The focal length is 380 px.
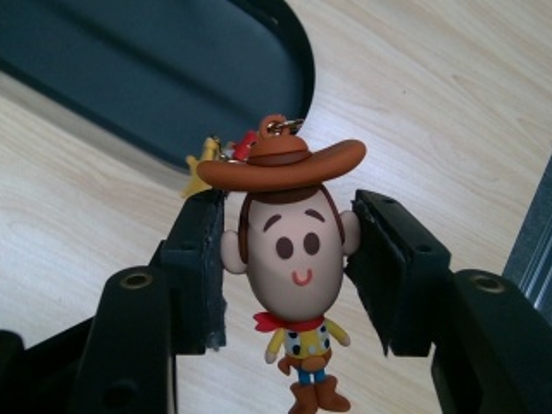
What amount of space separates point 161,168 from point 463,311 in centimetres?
25.6

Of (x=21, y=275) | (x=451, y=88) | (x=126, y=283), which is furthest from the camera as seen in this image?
(x=451, y=88)

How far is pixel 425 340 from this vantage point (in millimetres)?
81

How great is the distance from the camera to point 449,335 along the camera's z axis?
0.072 metres

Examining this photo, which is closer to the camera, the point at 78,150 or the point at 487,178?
the point at 78,150

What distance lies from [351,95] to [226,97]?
106mm

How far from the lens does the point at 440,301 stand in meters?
0.076

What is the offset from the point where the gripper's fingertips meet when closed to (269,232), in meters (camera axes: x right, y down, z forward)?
(-0.005, -0.001, -0.025)

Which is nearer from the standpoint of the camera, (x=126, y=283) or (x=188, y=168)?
(x=126, y=283)

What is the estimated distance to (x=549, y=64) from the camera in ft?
1.203

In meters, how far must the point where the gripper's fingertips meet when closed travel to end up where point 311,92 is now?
0.198

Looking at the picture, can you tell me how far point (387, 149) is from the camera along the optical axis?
0.326m

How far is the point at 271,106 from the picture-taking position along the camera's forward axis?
304mm

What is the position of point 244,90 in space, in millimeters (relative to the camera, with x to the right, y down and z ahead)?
(-26, -94, 300)

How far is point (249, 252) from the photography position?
0.092 m

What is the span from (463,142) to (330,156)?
0.991 ft

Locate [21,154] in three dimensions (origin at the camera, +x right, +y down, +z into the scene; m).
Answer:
(-0.187, -0.039, 0.266)

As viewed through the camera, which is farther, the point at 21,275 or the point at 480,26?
the point at 480,26

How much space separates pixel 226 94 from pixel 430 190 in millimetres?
193

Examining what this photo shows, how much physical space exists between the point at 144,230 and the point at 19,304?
10.2cm

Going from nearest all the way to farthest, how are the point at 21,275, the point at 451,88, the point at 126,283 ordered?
the point at 126,283, the point at 21,275, the point at 451,88

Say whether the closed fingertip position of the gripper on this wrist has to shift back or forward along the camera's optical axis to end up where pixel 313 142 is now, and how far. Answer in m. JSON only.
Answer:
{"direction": "forward", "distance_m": 0.200}

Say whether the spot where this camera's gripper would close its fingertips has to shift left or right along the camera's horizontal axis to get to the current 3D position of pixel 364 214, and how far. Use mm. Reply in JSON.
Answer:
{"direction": "right", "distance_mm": 19}

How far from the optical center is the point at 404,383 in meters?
0.320

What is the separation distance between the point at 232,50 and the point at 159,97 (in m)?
0.070

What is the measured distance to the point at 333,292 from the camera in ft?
0.296

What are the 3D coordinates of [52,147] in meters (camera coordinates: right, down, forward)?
(-0.167, -0.044, 0.270)
